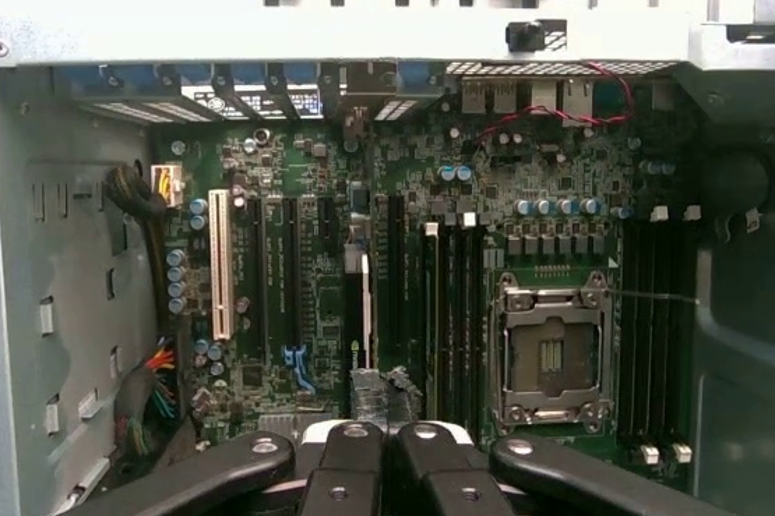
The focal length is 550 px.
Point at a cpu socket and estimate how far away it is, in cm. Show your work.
Pixel: (553, 350)
Edge pixels: (551, 289), (551, 423)
Size in the image = 423 - 289 = 134 px
True size ≈ 8.4 cm
Distance = focal length * true size / size in the image = 550 * 8.4 / 134 = 34.5 cm
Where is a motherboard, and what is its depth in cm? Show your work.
Pixel: (462, 264)
Edge pixels: (166, 265), (693, 284)
Size in the image = sqrt((693 - 166)^2 + (284 - 265)^2) = 527 px
True size ≈ 32.0 cm
Distance = focal length * true size / size in the image = 550 * 32.0 / 527 = 33.4 cm
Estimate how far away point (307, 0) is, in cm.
33.3
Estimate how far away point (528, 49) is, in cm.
17.5
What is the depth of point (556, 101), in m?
0.298
